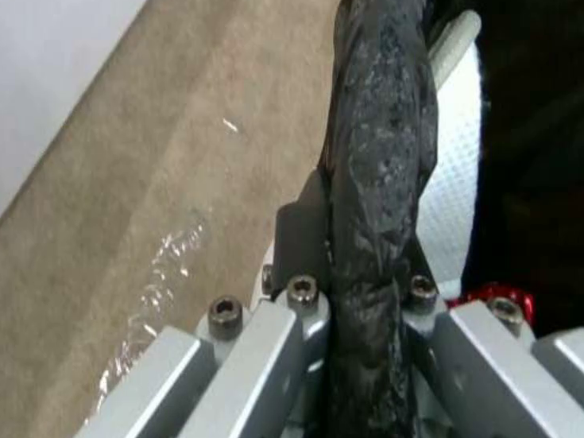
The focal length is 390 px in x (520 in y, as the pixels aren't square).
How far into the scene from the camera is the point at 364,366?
3.60 inches

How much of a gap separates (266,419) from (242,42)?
72.1cm

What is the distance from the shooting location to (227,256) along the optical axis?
569mm

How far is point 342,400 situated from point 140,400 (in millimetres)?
45

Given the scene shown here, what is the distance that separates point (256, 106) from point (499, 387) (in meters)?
0.64

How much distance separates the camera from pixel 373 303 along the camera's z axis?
95 mm

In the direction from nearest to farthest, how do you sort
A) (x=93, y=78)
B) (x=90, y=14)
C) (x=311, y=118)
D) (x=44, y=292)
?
(x=44, y=292) → (x=90, y=14) → (x=93, y=78) → (x=311, y=118)

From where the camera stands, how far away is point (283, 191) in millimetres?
630

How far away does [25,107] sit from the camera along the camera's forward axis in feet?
1.59

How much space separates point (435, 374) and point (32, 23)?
53.1 centimetres

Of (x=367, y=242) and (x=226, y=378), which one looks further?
(x=367, y=242)

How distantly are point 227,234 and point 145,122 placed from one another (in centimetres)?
19.5

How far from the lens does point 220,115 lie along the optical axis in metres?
0.66

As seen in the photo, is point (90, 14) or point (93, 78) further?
point (93, 78)

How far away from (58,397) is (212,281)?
0.20 meters

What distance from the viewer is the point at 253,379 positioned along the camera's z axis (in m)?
0.07

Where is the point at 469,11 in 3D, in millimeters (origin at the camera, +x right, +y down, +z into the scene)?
(74, -65, 157)

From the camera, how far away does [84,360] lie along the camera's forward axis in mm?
478

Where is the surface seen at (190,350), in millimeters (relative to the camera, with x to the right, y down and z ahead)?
(-22, 21, 84)

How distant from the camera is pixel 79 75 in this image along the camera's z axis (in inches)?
22.67

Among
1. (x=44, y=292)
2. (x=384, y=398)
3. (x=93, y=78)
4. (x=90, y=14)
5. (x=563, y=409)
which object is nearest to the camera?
(x=563, y=409)

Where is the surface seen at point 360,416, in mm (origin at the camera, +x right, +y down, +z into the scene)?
(16, 34, 90)

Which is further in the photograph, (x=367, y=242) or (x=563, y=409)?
(x=367, y=242)
